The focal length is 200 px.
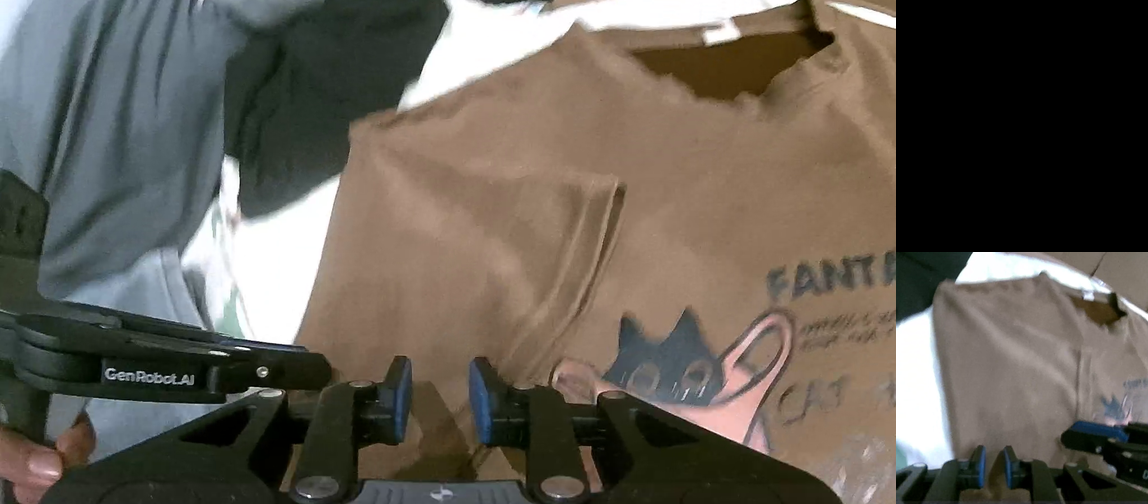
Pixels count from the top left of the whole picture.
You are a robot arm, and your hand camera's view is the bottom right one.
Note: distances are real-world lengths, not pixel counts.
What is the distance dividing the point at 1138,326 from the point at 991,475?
392 millimetres

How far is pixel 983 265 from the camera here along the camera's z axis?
25.0cm

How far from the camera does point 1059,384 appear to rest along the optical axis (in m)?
0.203

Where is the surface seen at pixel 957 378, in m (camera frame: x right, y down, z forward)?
(-0.052, 0.000, 0.158)

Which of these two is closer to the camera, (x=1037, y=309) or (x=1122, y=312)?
(x=1037, y=309)

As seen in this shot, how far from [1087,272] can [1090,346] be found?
1.065 feet

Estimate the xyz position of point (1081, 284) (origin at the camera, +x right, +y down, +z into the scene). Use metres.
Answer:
(0.117, -0.179, 0.347)

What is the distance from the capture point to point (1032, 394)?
183 mm

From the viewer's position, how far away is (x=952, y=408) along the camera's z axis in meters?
0.149

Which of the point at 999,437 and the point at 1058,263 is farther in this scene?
the point at 1058,263

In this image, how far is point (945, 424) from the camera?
0.143 metres

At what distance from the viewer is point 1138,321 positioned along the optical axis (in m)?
0.373

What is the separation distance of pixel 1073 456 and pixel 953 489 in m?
0.136

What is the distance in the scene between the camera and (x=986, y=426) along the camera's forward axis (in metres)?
0.152

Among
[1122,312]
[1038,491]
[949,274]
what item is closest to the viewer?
[1038,491]

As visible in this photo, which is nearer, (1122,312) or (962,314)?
(962,314)

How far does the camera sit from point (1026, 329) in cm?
21.5

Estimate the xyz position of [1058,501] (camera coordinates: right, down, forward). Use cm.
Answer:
(1.4, 4.1, 6.0)

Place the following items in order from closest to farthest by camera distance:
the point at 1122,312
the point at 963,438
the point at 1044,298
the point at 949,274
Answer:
the point at 963,438
the point at 949,274
the point at 1044,298
the point at 1122,312

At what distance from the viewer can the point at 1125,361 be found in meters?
0.280

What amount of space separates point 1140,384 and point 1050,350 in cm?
16.4

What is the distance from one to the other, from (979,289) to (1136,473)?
0.226 metres

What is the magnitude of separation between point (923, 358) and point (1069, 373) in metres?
0.147
